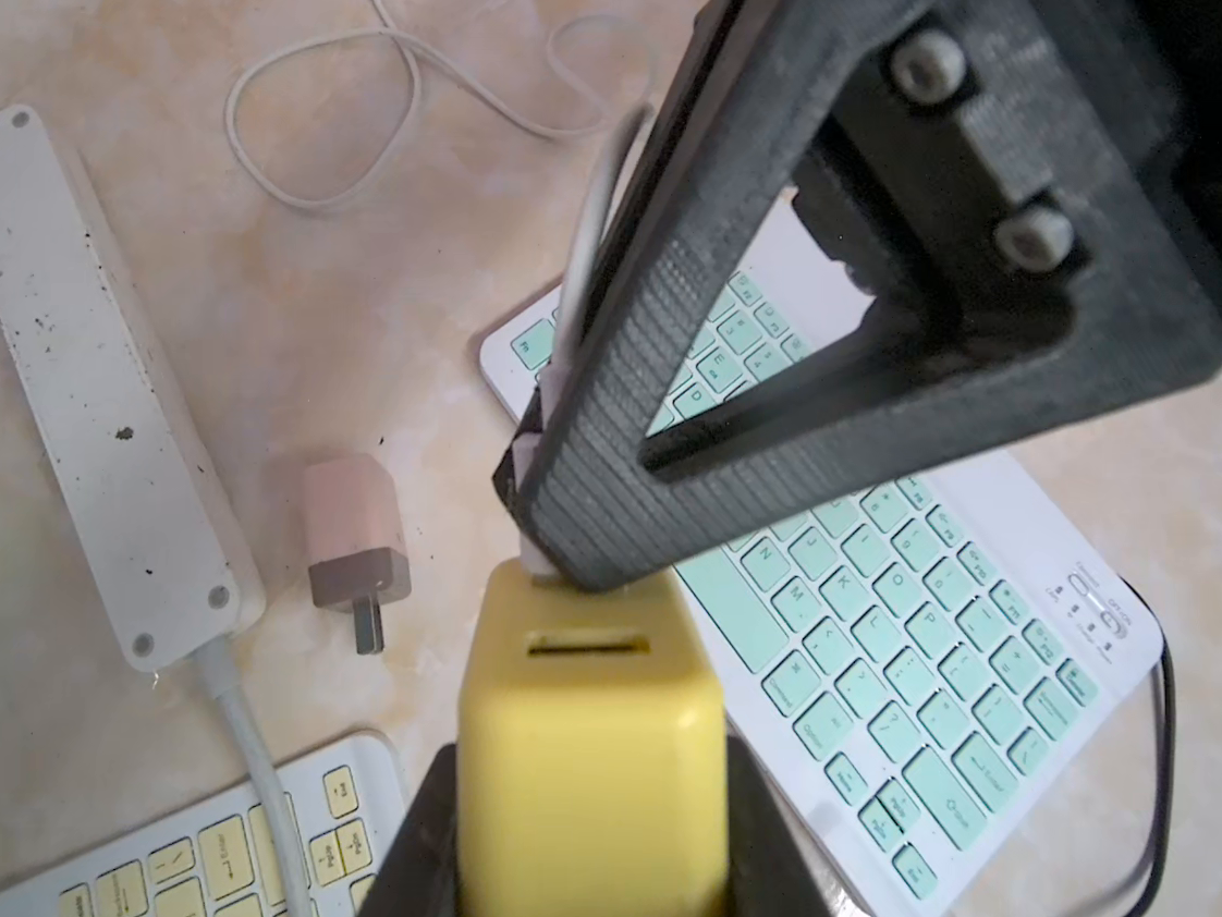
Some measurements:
The pink charger at <346, 539> is approximately 1.3 inches in width.
Tip to tip, the white power strip measures about 8.9 inches.
The photo places the pink charger at <346, 539> at a depth of 9.5 inches.
Of the two, the white power strip and the yellow USB charger at <591, 877>, the one nearest the camera is the yellow USB charger.
